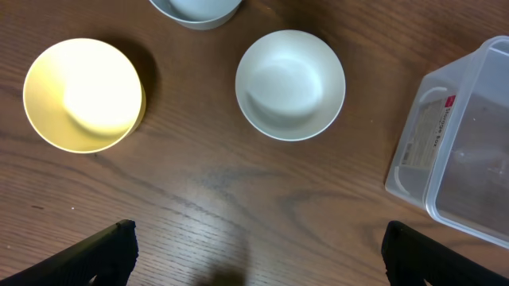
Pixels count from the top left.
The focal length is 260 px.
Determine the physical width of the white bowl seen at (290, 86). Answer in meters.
Roughly 0.120 m
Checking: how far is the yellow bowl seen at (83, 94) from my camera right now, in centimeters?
Roughly 30.5 cm
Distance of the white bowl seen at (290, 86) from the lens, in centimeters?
Roughly 32.1 cm
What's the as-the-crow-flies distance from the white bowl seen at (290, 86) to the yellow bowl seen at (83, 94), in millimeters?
Roughly 249 mm
